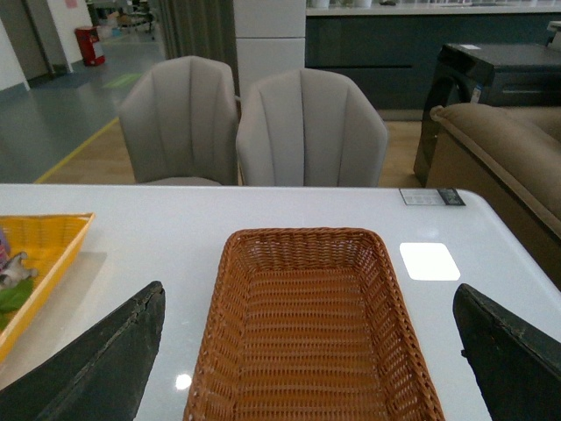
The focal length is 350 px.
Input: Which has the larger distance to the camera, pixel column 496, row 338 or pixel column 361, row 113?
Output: Pixel column 361, row 113.
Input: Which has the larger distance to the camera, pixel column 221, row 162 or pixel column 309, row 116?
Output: Pixel column 221, row 162.
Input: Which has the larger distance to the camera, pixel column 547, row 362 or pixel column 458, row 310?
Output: Pixel column 458, row 310.
